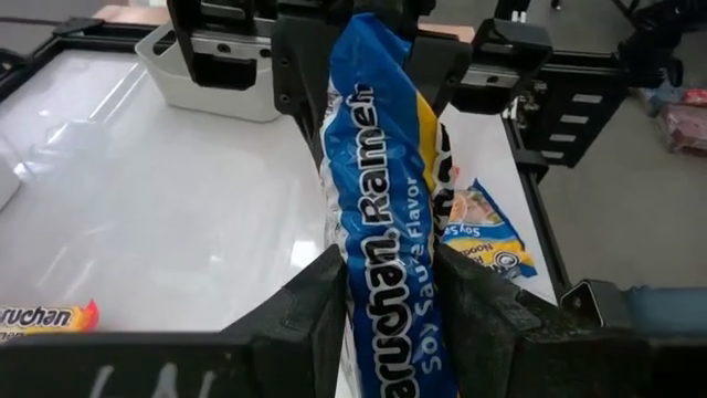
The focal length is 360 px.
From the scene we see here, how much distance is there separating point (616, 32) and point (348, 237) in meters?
3.35

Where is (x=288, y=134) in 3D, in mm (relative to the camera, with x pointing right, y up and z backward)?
(-91, 92, -484)

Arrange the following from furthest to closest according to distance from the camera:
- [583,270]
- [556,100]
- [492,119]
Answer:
[583,270]
[556,100]
[492,119]

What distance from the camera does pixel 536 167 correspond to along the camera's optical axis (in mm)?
455

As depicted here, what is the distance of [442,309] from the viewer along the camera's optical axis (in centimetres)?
9.2

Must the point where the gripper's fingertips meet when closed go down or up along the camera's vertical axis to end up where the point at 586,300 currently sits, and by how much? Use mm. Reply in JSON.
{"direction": "down", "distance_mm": 64}

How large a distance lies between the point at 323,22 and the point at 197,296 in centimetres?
27.8

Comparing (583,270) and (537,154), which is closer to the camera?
(537,154)

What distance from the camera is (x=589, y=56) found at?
0.61 metres

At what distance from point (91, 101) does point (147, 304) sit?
36.5 cm

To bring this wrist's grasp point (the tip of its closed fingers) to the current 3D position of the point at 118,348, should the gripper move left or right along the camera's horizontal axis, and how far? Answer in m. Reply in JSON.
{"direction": "left", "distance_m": 0.033}

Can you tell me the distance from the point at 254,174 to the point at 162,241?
12.6 centimetres

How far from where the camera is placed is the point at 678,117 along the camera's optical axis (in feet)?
5.72

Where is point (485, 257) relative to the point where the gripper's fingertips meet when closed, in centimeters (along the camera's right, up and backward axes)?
(10.9, -3.1, -21.9)

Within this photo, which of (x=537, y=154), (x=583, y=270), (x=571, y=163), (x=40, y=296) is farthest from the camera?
(x=583, y=270)

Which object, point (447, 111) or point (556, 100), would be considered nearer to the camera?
point (447, 111)

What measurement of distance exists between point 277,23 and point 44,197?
0.41 m

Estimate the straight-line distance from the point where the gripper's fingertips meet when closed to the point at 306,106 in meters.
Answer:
0.11

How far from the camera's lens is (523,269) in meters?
0.33

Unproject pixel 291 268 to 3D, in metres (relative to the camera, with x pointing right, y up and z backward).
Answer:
(-0.065, -0.065, -0.354)

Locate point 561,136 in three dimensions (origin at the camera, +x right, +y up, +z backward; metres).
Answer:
(0.381, 0.122, -0.659)

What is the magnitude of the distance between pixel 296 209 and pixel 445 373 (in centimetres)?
33.2

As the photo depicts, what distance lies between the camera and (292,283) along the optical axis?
0.08 meters

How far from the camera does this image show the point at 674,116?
1.75m

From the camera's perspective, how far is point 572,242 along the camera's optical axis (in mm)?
1355

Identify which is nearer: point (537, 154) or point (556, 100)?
point (537, 154)

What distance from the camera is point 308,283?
3.05 inches
